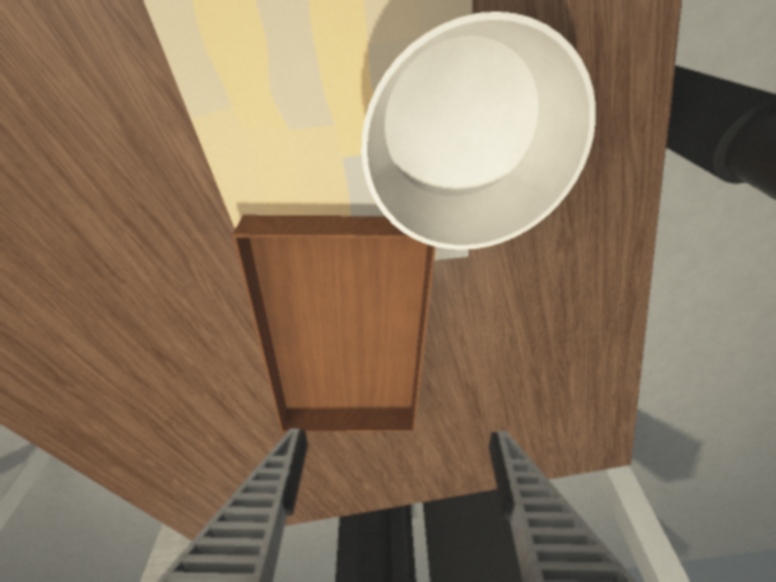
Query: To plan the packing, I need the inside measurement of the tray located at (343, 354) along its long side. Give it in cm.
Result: 38.0
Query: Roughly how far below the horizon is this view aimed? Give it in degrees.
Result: 52
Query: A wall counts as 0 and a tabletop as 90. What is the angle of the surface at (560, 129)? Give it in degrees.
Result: 14
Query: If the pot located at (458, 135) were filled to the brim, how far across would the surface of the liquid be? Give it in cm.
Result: 19.5
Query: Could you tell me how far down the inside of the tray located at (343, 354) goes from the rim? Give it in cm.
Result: 4.3
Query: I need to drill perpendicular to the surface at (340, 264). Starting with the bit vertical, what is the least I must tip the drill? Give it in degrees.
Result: 0
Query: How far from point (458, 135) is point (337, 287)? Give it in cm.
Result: 24.7
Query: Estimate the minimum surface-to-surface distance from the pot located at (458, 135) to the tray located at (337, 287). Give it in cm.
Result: 1.3
